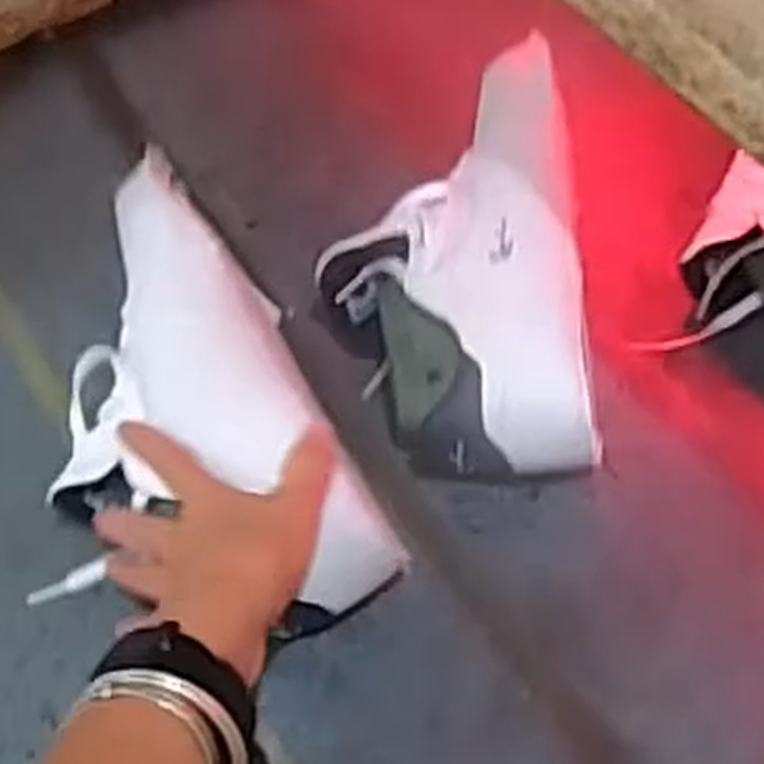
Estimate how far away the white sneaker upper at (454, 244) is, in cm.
68.8
